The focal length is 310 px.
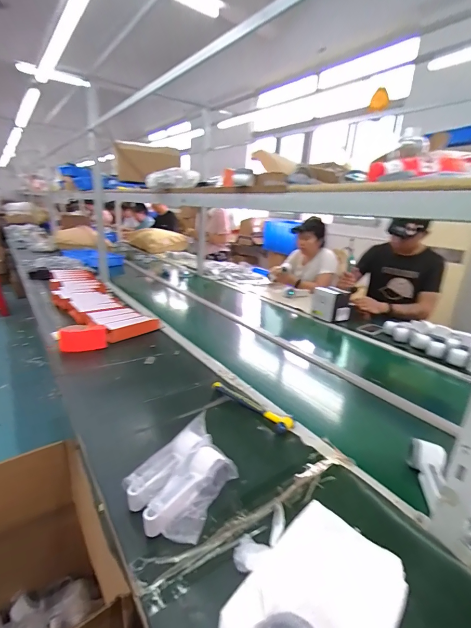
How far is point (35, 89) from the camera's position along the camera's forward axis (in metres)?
1.758

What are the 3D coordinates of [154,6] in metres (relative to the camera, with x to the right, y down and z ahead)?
(-0.243, -0.917, 0.930)

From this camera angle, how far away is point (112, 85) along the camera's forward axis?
1.748 m

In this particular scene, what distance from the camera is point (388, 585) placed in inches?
15.78

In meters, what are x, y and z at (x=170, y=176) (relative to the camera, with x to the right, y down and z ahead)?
(-0.233, -0.495, 1.121)

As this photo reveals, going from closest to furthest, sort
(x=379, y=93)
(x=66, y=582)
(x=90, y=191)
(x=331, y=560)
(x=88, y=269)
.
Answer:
(x=331, y=560) → (x=66, y=582) → (x=379, y=93) → (x=90, y=191) → (x=88, y=269)

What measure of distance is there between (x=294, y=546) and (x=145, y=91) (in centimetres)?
127.5

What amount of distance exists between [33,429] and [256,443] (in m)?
1.626

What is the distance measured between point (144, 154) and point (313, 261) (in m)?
1.239

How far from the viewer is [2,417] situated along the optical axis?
70.27 inches

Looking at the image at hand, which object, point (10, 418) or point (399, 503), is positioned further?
point (10, 418)

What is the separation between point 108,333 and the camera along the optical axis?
110.6 cm

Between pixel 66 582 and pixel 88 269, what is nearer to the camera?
pixel 66 582

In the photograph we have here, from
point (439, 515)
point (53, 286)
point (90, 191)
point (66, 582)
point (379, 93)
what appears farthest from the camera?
point (90, 191)

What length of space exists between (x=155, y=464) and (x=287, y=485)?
24.6 centimetres

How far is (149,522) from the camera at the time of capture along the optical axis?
0.477m

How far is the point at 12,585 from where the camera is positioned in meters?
0.812

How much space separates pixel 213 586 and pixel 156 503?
5.20 inches

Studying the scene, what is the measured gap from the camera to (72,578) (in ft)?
2.871

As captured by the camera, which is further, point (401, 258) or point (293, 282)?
point (293, 282)

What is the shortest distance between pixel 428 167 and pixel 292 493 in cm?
62.8

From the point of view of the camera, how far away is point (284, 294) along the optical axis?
6.306 ft

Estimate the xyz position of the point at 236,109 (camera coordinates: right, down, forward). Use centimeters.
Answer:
(0.8, -133.1, 202.8)
